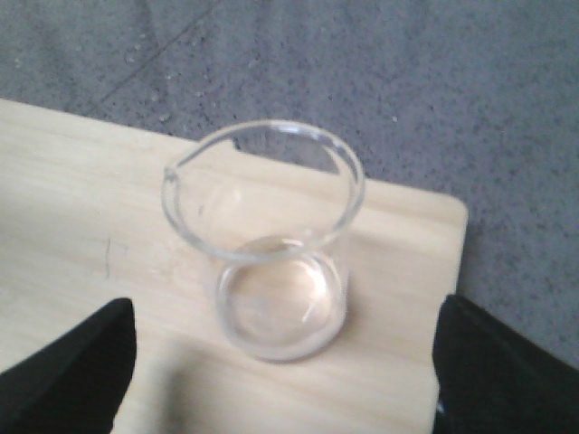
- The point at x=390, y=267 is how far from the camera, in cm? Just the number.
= 15.8
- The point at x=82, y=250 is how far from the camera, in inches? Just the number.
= 6.7
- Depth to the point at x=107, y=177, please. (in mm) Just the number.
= 198
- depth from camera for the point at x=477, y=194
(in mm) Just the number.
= 206
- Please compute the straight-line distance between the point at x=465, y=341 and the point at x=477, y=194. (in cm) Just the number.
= 12.1
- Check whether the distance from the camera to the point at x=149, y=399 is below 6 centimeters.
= no
